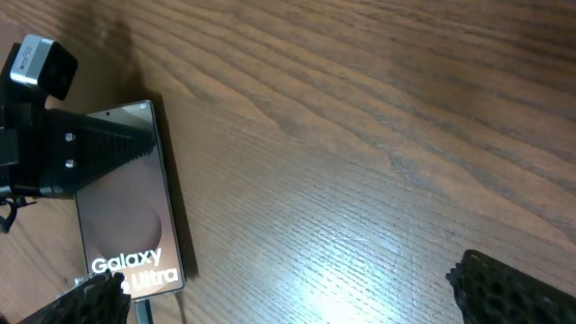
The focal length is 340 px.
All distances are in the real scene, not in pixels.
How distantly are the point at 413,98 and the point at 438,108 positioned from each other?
15 millimetres

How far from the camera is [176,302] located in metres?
0.289

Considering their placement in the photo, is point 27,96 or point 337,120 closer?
point 337,120

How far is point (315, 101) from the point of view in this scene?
0.227 metres

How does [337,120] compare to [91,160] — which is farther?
[91,160]

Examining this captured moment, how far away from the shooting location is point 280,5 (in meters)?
0.237

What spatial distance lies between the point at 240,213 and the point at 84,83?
0.228 metres

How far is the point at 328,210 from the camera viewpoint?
224 millimetres

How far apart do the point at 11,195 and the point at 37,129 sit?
0.050 m

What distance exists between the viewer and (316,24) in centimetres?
22.5

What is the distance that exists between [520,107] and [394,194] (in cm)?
7.9

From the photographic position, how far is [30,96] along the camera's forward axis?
0.268 meters

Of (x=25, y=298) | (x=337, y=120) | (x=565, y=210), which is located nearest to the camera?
(x=565, y=210)

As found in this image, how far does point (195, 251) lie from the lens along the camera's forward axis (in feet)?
0.909

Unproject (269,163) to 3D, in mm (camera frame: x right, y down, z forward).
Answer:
(-14, 1, 244)

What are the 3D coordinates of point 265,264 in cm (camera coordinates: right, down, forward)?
(-1.7, 7.6, 24.7)

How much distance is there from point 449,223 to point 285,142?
11.4 centimetres

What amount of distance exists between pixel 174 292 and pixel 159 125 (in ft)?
0.471

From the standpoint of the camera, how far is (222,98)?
10.29 inches

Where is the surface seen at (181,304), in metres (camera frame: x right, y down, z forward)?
(-0.093, 0.125, 0.287)

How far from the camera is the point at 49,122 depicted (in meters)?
0.248

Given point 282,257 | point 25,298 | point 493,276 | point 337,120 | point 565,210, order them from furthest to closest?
point 25,298, point 282,257, point 337,120, point 565,210, point 493,276

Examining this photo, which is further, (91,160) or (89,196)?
(89,196)
